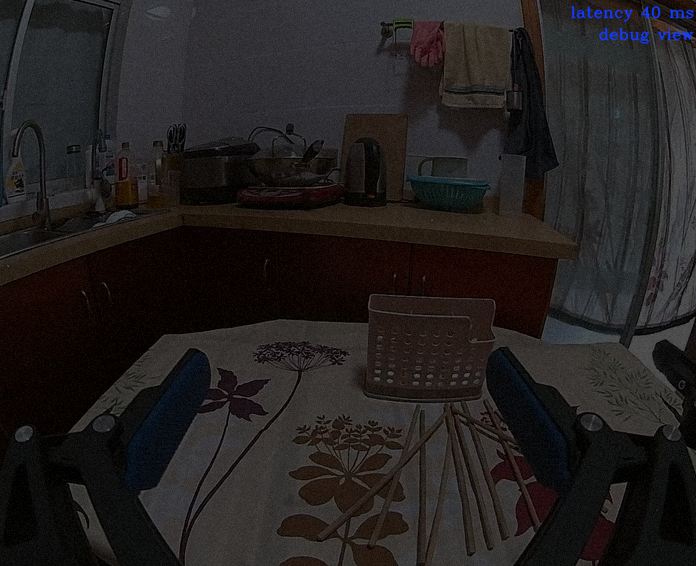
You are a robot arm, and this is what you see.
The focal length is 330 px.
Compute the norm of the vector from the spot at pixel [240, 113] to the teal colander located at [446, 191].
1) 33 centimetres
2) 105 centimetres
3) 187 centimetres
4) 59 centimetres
2
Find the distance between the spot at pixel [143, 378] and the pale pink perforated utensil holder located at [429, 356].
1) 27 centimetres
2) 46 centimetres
2
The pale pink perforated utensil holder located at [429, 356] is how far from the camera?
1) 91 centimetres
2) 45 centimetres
2
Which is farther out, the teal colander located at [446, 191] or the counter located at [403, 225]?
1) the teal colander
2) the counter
1
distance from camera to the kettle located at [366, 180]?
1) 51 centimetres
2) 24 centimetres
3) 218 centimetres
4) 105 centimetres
4
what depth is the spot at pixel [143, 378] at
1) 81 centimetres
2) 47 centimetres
2
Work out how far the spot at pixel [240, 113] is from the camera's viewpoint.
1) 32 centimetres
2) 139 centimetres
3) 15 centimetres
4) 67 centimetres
2
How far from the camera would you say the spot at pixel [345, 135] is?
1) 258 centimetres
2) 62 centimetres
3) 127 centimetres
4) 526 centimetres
3
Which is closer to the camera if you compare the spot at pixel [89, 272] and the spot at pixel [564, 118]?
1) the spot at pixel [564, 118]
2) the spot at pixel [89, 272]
2
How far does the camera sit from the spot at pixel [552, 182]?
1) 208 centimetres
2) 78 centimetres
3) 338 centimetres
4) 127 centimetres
4
